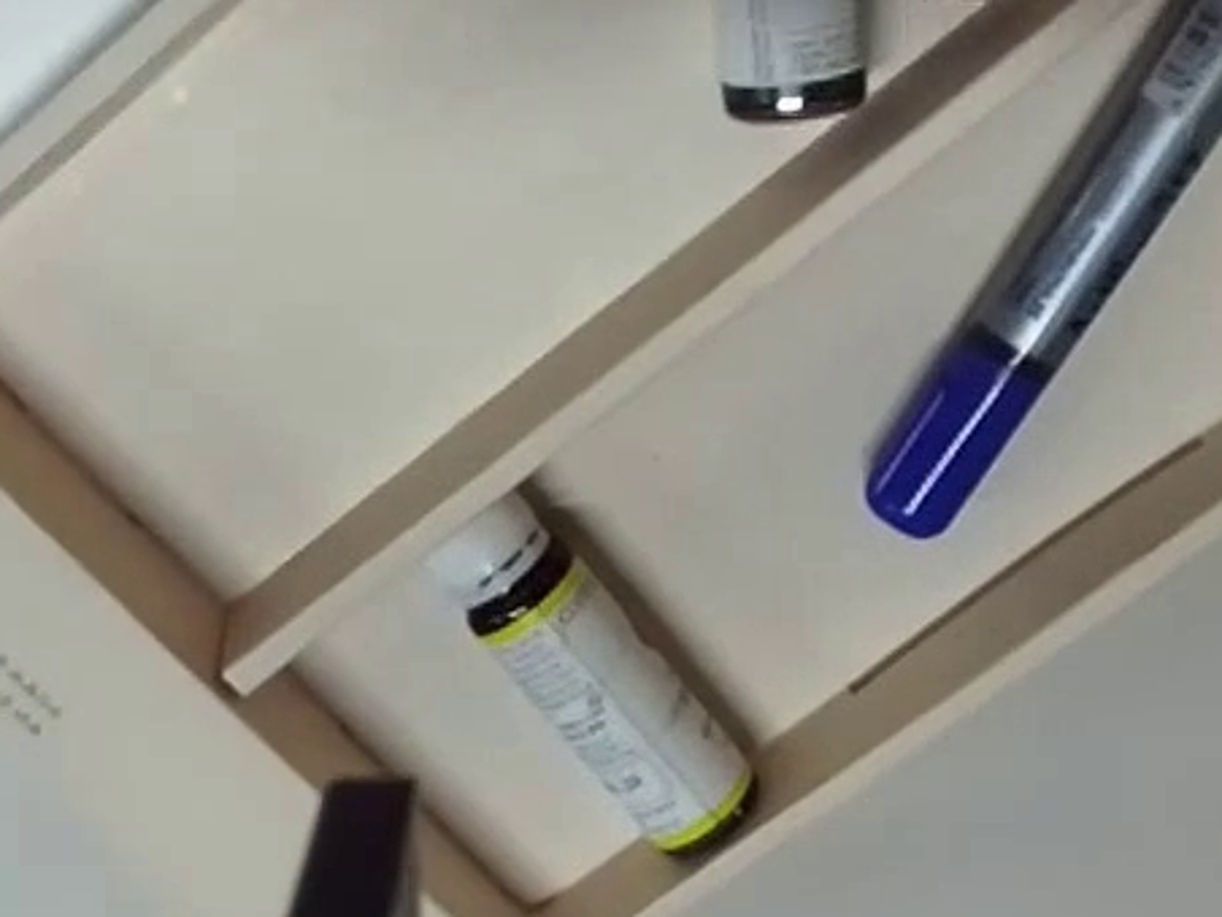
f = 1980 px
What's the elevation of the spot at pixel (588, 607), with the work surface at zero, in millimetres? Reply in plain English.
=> The spot at pixel (588, 607) is 21 millimetres above the work surface.
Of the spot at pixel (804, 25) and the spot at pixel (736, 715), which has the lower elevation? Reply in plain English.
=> The one that's lower is the spot at pixel (736, 715).
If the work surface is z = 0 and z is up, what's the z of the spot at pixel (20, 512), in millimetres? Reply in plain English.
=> Relative to the work surface, the height of the spot at pixel (20, 512) is 29 millimetres.
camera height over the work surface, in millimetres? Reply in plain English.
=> The camera is 348 millimetres above the work surface.
